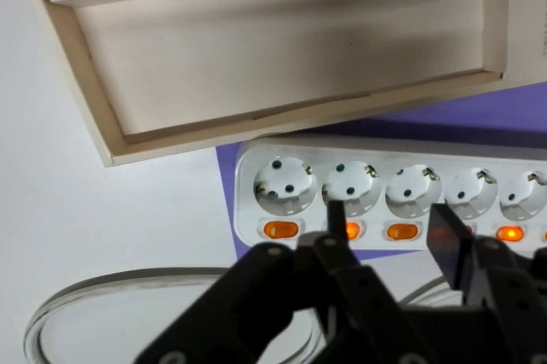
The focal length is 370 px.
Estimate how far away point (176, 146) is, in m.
0.215
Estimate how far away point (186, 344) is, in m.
0.081
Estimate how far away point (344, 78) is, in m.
0.242
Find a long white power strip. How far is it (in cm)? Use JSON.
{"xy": [537, 197], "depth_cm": 27.4}
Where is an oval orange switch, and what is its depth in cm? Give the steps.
Location: (278, 229)
Opposite edges: (263, 230), (299, 230)
Size in pixels = 299 - 263 = 36 px
Actual size: about 2.2 cm
Depth = focal length * actual size / size in pixels = 370 * 2.2 / 36 = 22.6 cm
